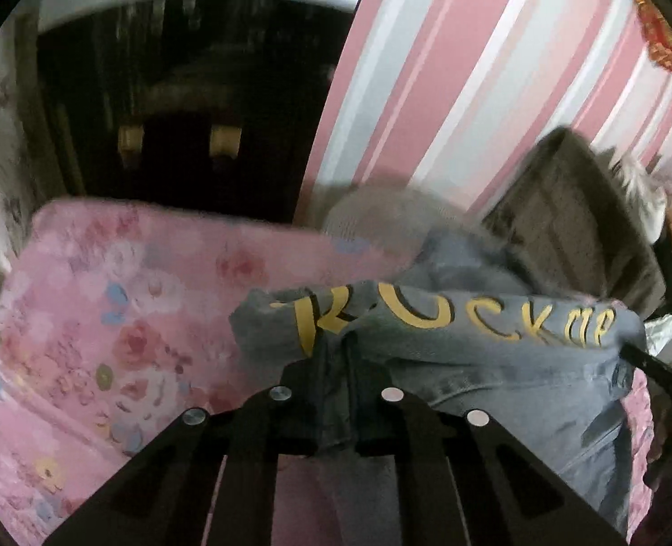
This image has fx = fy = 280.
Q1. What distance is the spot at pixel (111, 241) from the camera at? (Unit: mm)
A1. about 151 mm

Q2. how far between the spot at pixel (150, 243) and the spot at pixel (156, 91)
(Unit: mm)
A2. about 171 mm

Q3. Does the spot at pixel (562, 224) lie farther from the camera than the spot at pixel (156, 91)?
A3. yes

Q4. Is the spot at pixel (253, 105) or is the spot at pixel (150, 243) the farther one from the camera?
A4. the spot at pixel (253, 105)

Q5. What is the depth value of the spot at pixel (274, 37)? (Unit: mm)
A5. about 166 mm

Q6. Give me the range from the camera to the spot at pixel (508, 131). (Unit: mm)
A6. about 539 mm

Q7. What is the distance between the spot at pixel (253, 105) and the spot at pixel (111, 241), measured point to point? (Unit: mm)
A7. about 188 mm

